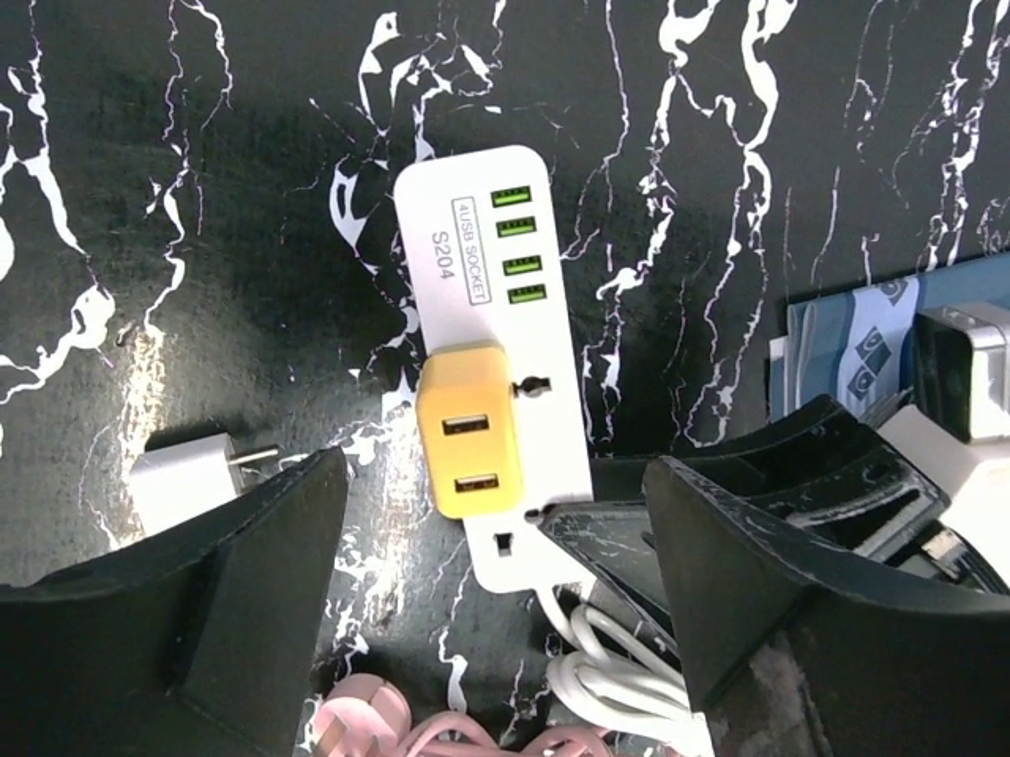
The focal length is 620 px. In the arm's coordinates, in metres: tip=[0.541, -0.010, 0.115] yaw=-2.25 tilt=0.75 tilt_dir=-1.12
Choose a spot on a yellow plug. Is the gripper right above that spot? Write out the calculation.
Yellow plug: pixel (464, 395)
Where the gripper would land: (473, 442)
Offset right in the picture ≈ -0.001 m
Offset up in the picture ≈ 0.013 m
Picture right, in the arm's axes = (cos(yaw), sin(yaw)) = (cos(-2.25), sin(-2.25)) = (-0.628, -0.778)
Picture up, in the arm's axes = (-sin(yaw), cos(yaw)) = (0.778, -0.628)
Move = offset right × picture right + offset up × picture up = -0.001 × (-0.628, -0.778) + 0.013 × (0.778, -0.628) = (0.011, -0.007) m
Goal = tip + move = (0.541, -0.010) + (0.011, -0.007) = (0.552, -0.017) m
Distance to move = √(0.011² + (-0.007)²) = 0.013 m
Lined up (within 0.02 m)? 0.013 < 0.02, so yes
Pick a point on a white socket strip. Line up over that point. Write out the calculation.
White socket strip: pixel (458, 253)
Where the gripper would land: (473, 442)
Offset right in the picture ≈ 0.010 m (measured parallel to the ground, though from here the point appears left of the landing spot)
Offset up in the picture ≈ 0.050 m
Picture right, in the arm's axes = (cos(yaw), sin(yaw)) = (cos(-2.25), sin(-2.25)) = (-0.628, -0.778)
Picture up, in the arm's axes = (-sin(yaw), cos(yaw)) = (0.778, -0.628)
Move = offset right × picture right + offset up × picture up = 0.010 × (-0.628, -0.778) + 0.050 × (0.778, -0.628) = (0.033, -0.039) m
Goal = tip + move = (0.541, -0.010) + (0.033, -0.039) = (0.574, -0.049) m
Distance to move = √(0.033² + (-0.039)²) = 0.051 m
Lined up already (within 0.02 m)? 0.051 ≥ 0.02, so no
